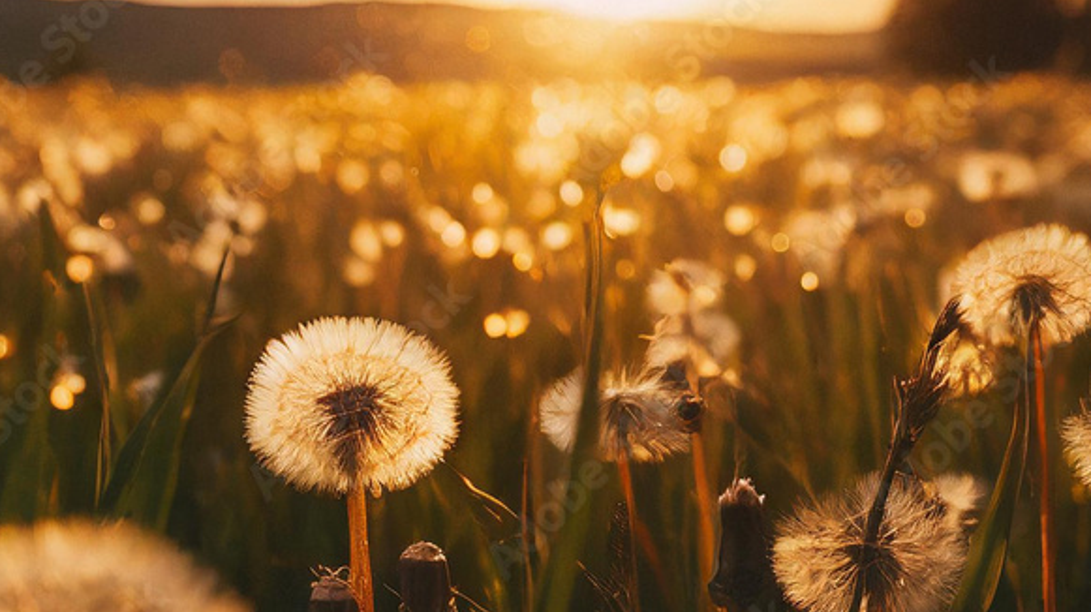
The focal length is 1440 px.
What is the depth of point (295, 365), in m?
0.271
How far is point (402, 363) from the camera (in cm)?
27.0
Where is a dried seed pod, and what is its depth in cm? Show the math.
Pixel: (740, 549)
Endpoints: (738, 609), (744, 477)
Size in pixels = sqrt((744 - 738)^2 + (609 - 477)^2) = 132 px
Actual size: about 2.3 cm
Depth = focal length * actual size / size in pixels = 1440 * 2.3 / 132 = 25.1 cm
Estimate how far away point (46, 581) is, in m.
0.188
